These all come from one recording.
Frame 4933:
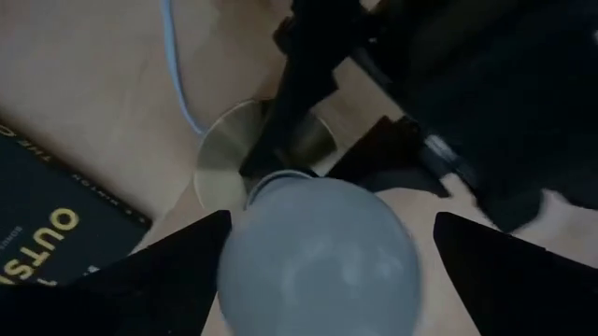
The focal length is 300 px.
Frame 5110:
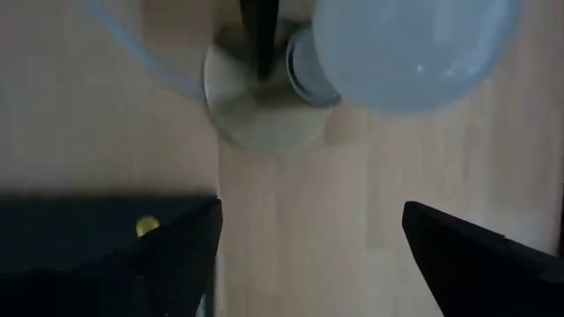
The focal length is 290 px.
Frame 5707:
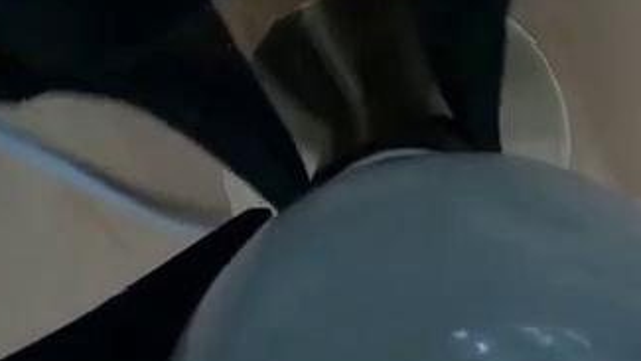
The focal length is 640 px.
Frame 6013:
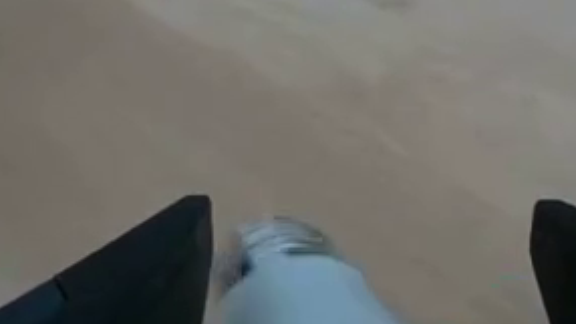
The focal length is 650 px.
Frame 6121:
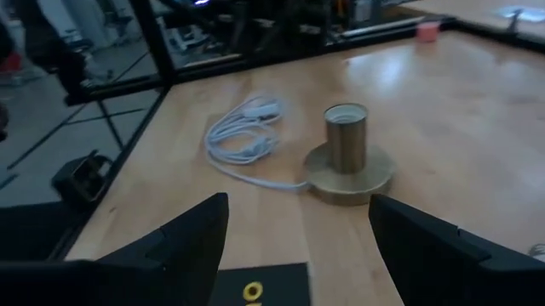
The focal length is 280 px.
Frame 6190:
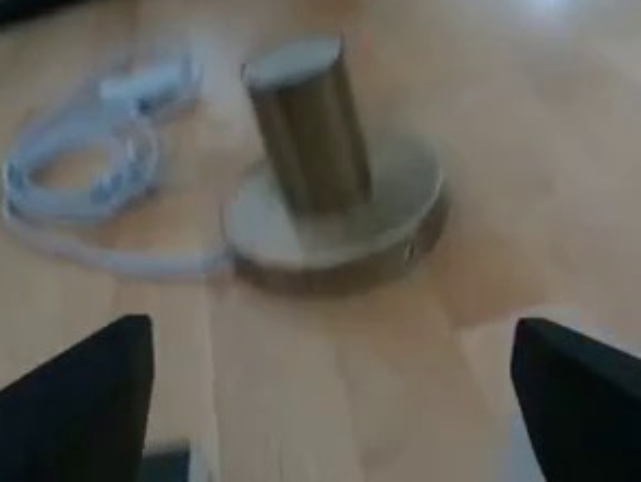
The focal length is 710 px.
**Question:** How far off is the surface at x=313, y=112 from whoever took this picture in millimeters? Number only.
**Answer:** 262

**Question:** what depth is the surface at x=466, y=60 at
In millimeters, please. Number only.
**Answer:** 400

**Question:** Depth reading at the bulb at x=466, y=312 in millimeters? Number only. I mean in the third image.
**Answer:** 58

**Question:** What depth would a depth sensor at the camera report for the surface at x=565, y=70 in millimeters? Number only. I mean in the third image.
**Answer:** 175

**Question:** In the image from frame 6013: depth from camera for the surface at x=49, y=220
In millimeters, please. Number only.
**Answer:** 170

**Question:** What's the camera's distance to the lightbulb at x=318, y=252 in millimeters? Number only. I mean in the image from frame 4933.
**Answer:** 74

